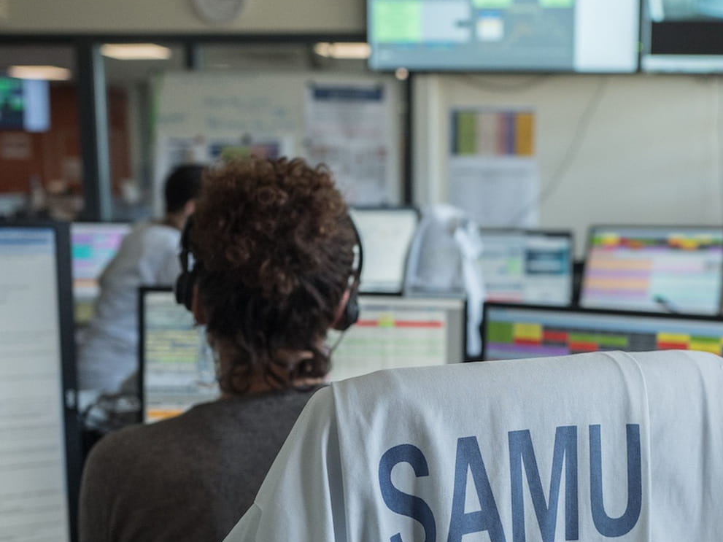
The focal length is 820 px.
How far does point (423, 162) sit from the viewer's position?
4.02 meters

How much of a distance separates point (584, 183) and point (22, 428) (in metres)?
3.28

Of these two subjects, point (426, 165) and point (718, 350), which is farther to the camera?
point (426, 165)

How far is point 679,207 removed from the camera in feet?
13.1

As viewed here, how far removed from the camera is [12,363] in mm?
1247

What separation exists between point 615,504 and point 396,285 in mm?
2342

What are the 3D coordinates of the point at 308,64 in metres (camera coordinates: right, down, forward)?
(-0.29, -1.12, 4.44)

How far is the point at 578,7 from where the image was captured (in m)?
3.76

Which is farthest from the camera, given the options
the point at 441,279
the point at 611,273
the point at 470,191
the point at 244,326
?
the point at 470,191

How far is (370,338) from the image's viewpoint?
1533mm

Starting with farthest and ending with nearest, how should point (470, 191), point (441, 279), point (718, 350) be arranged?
point (470, 191) → point (441, 279) → point (718, 350)

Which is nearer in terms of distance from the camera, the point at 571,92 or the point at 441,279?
the point at 441,279

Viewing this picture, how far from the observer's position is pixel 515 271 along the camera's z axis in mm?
3330

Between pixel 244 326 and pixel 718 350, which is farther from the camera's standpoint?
pixel 718 350

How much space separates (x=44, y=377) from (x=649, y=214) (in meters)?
3.38

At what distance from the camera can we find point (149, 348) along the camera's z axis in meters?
1.56

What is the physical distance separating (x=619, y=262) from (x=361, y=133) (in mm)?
1407

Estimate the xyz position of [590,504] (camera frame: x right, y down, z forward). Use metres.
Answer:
(0.19, 0.19, 0.66)

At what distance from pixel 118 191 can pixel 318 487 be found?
10393mm

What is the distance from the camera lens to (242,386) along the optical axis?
1056mm

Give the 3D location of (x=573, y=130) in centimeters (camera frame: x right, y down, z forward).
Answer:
(104, -69, 400)

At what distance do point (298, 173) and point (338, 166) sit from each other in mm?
2990

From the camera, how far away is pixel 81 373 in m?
2.69
